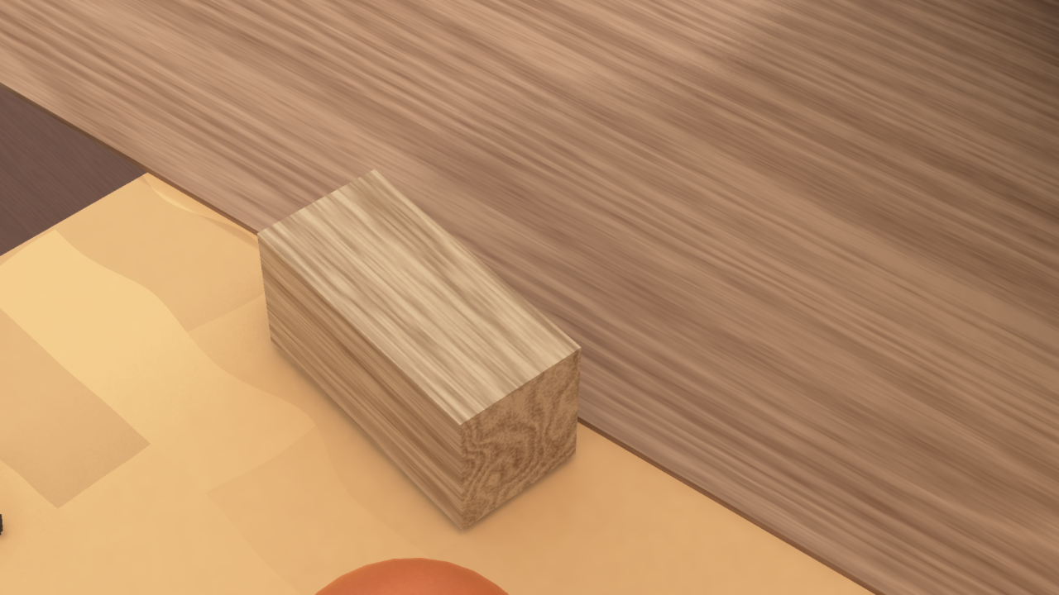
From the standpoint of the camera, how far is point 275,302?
1.429 ft

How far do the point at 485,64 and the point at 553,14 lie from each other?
0.099ft

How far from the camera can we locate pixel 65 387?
442mm

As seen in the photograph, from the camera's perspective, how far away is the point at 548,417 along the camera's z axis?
0.409 m

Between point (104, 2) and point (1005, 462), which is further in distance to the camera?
point (104, 2)

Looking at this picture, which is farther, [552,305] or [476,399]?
[552,305]

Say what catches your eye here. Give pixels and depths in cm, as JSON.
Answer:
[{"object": "block", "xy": [421, 346], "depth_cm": 40.0}]

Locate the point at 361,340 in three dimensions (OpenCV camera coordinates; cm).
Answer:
(-3.7, 0.9, 40.5)

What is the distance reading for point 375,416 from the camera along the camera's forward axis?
1.380 feet

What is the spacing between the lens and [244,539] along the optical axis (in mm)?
413

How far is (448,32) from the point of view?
1.746 ft

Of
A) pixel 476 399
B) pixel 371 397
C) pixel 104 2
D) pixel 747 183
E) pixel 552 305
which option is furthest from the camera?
pixel 104 2

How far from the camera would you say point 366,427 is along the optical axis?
0.428 m

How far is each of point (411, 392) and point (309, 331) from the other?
41 millimetres

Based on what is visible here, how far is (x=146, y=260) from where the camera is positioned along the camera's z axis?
1.546 ft

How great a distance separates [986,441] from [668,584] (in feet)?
0.280

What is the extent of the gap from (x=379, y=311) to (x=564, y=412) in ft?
0.154

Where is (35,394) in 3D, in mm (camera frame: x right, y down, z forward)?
(-117, 23, 441)
